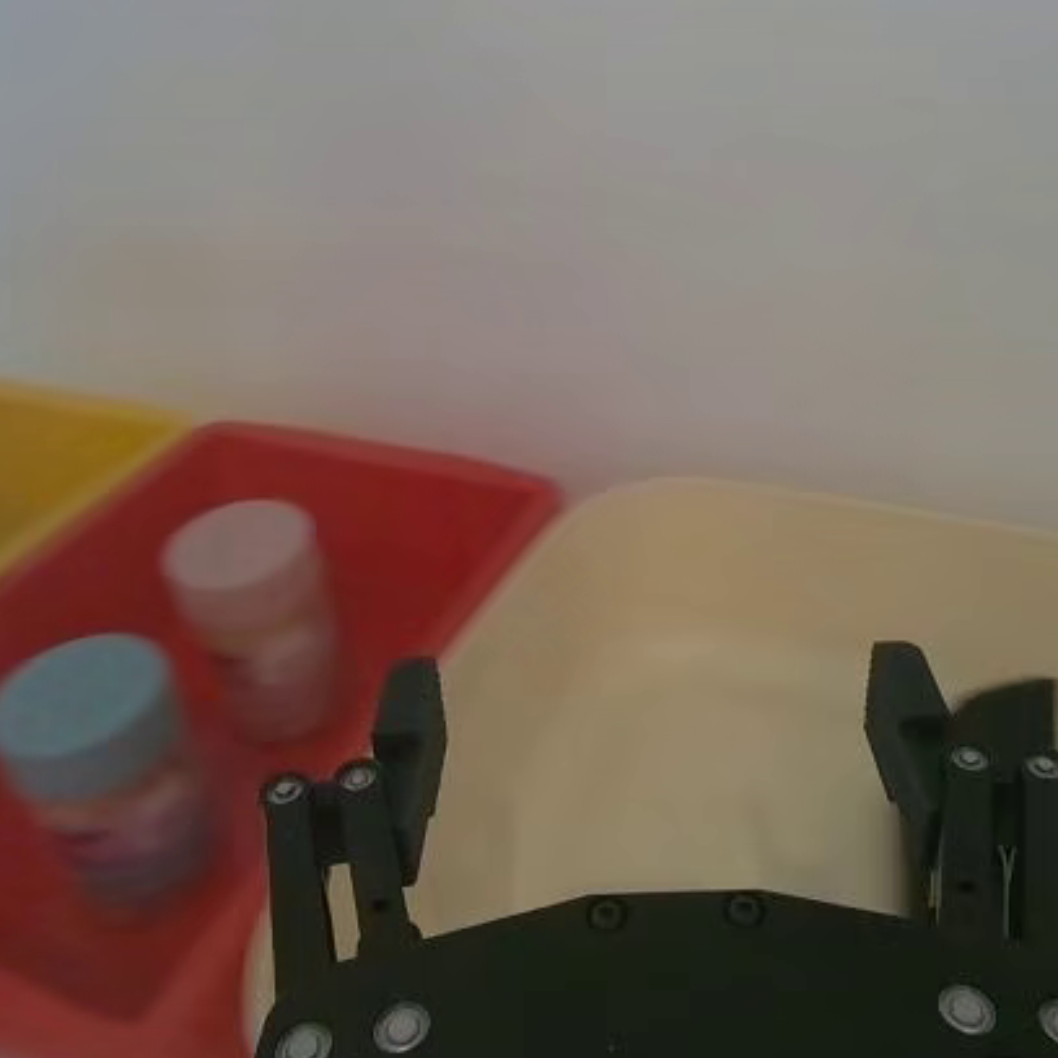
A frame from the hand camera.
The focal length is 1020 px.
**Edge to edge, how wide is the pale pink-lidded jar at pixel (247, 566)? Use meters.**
0.05 m.

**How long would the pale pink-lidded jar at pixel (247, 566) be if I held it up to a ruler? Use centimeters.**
9 cm.

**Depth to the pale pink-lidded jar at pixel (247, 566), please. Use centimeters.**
35 cm.

